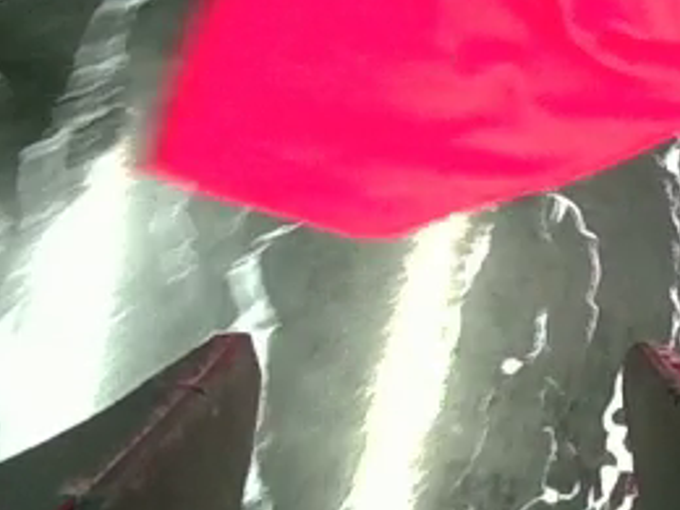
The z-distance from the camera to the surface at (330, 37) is 29.9 centimeters.
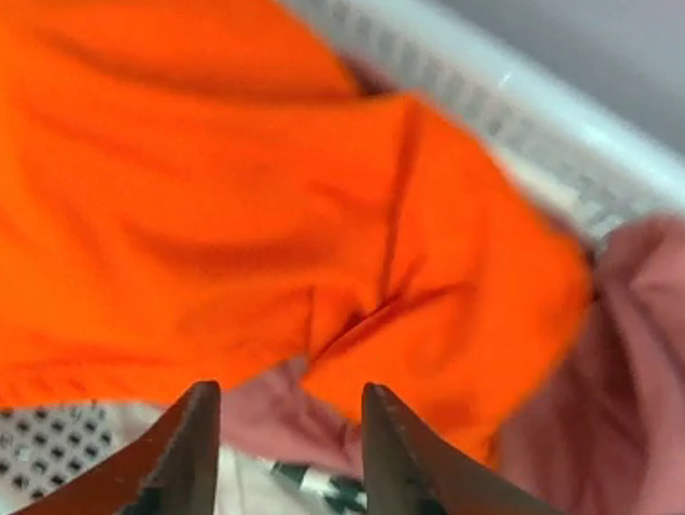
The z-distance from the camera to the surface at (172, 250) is 25.3 centimeters.
